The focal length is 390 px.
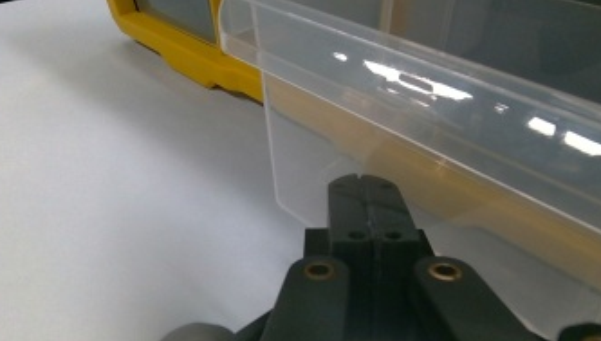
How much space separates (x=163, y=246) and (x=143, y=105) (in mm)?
124

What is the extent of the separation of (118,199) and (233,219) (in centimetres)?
6.0

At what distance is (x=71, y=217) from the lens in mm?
190

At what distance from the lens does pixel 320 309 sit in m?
0.061

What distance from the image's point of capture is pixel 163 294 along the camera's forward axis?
15.6cm

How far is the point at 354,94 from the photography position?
0.080 m

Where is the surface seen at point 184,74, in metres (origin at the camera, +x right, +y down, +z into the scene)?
(-0.083, -0.069, 0.292)

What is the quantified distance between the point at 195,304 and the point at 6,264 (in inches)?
3.37

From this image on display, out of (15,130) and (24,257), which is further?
(15,130)

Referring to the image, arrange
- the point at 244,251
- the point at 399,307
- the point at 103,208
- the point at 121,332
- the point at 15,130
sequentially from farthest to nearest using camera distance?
the point at 15,130 > the point at 103,208 > the point at 244,251 > the point at 121,332 > the point at 399,307

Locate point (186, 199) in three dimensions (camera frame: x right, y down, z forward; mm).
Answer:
(-55, 14, 196)

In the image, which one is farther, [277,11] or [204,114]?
[204,114]

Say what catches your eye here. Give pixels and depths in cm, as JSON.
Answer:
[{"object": "drawer", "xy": [488, 148], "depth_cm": 6.4}]

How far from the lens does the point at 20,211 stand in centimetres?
19.4

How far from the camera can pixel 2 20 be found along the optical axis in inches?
15.12

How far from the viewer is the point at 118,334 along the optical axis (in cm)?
14.4

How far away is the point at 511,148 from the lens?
0.062 m

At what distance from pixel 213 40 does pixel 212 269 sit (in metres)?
0.162
